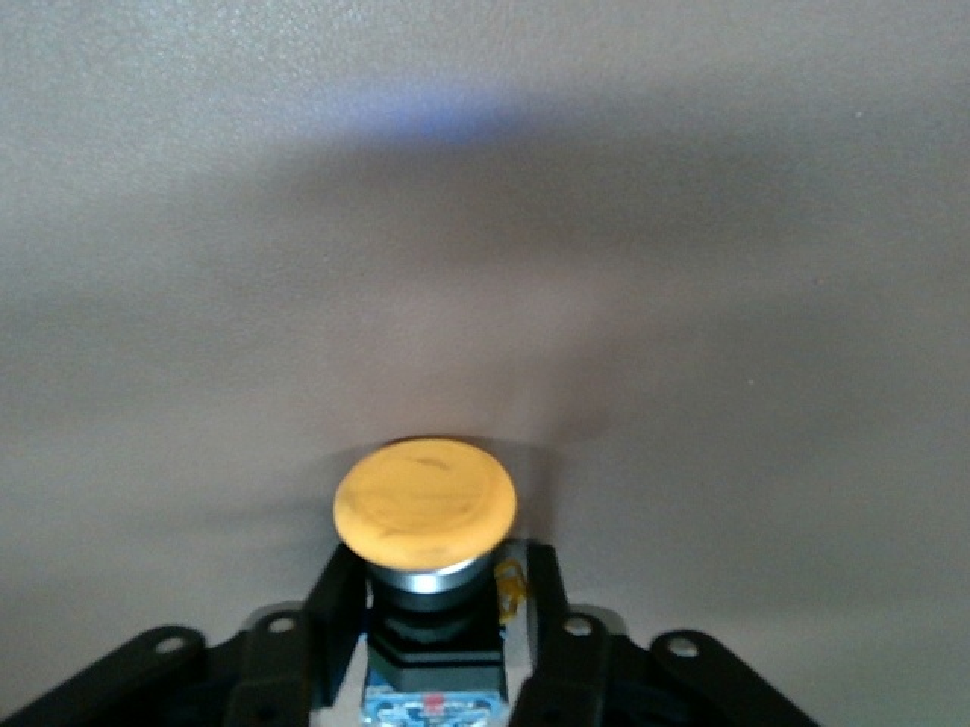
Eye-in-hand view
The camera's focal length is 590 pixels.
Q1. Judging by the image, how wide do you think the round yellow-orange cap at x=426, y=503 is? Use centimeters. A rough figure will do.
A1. About 4 centimeters.

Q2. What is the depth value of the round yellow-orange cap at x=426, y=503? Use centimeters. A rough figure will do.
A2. The camera is 12 centimeters from the round yellow-orange cap at x=426, y=503.

